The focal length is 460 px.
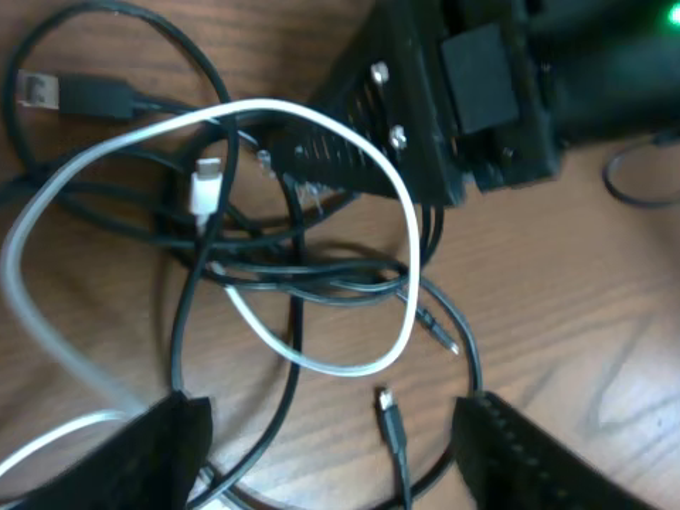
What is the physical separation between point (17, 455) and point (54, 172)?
0.346 ft

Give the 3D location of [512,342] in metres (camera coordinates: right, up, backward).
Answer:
(0.103, -0.052, -0.276)

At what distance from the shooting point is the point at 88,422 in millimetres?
170

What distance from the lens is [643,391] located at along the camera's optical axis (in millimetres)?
326

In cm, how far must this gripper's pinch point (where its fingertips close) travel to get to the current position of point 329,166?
10.3

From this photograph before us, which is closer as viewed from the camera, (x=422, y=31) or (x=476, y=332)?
(x=422, y=31)

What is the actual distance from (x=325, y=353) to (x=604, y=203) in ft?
0.83

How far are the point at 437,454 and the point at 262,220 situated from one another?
5.89 inches

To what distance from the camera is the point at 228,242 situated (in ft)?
0.65

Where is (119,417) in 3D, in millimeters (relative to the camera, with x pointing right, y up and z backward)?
(-85, -63, -176)

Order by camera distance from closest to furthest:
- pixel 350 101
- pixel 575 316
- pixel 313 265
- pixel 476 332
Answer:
pixel 350 101 → pixel 313 265 → pixel 476 332 → pixel 575 316

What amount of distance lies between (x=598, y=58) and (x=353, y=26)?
0.539 feet

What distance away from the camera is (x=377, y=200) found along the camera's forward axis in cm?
24.8

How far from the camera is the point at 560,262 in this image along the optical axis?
1.011ft

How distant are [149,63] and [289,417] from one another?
17.1 cm

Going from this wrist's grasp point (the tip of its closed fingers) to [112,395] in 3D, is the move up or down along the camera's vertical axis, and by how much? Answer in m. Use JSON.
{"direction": "down", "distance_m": 0.021}

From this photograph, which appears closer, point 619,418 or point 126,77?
point 126,77

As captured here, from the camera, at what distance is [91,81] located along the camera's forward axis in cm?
18.8

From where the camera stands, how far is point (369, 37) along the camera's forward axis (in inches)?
5.68

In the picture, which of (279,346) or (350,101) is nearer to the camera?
(350,101)

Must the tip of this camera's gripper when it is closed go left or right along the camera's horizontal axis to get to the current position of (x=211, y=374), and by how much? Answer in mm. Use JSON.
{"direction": "left", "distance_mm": 52}

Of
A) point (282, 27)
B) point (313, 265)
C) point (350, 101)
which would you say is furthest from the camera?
point (282, 27)

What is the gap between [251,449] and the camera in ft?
0.64

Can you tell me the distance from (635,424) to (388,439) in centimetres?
20.3

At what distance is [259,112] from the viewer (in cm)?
21.6

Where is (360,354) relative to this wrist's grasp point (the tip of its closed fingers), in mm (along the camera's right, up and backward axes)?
(12, -16, -133)

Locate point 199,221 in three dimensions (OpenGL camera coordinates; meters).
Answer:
(-0.060, 0.014, -0.193)
